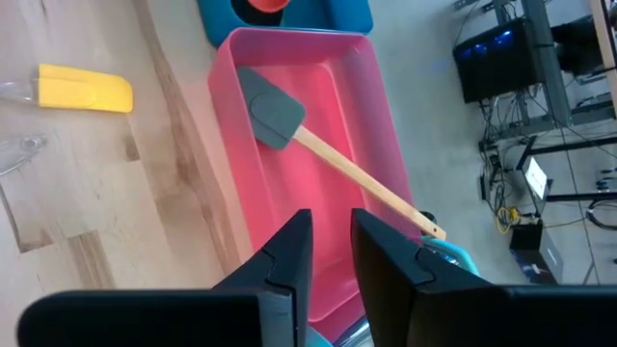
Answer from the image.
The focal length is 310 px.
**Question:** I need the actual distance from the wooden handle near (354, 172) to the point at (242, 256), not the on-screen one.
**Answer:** 14.3 cm.

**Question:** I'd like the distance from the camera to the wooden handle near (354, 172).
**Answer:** 33.6 cm.

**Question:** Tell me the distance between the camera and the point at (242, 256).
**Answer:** 30.1 cm.

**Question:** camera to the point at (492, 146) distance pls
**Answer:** 258.0 cm.

